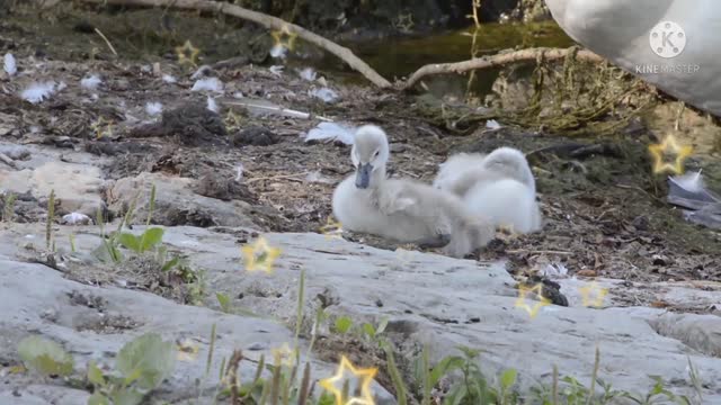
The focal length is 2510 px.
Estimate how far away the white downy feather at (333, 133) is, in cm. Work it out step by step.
Edges: (307, 132), (354, 135)
Real size ≈ 26.7 cm
Size in pixels = √((354 − 307)² + (135 − 132)²) = 47 px
Distance from the camera = focal length × real size / size in pixels = 2510 × 26.7 / 47 = 1425.9 cm
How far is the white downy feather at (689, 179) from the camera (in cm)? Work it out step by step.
Edges: (669, 180), (701, 172)
Real size ≈ 19.1 cm
Size in pixels = √((701 − 669)² + (180 − 172)²) = 33 px
Distance from the camera = focal length × real size / size in pixels = 2510 × 19.1 / 33 = 1452.8 cm
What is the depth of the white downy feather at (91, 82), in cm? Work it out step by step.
Edges: (79, 81), (102, 81)
Real size ≈ 14.1 cm
Size in pixels = 102 − 79 = 23 px
Distance from the camera = focal length × real size / size in pixels = 2510 × 14.1 / 23 = 1538.7 cm
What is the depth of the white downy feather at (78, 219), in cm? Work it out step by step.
Edges: (61, 218), (91, 219)
Real size ≈ 11.1 cm
Size in pixels = √((91 − 61)² + (219 − 218)²) = 30 px
Distance from the camera = focal length × real size / size in pixels = 2510 × 11.1 / 30 = 928.7 cm
